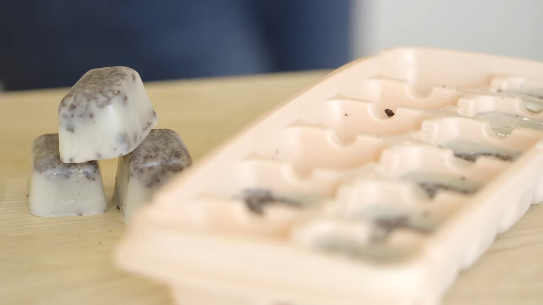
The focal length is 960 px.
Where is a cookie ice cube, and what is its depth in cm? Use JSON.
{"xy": [104, 115], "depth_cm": 35.4}
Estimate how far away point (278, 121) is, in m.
0.35
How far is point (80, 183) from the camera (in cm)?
36.9
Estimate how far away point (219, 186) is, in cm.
31.3
